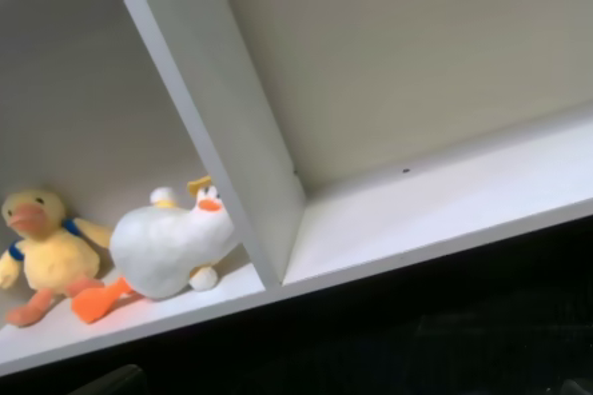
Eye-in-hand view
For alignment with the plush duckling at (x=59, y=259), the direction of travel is left.
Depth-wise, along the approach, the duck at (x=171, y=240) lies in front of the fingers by 19.4 cm.
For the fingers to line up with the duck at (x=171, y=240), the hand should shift 15.3 cm left.
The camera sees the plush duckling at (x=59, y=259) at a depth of 41.2 cm.
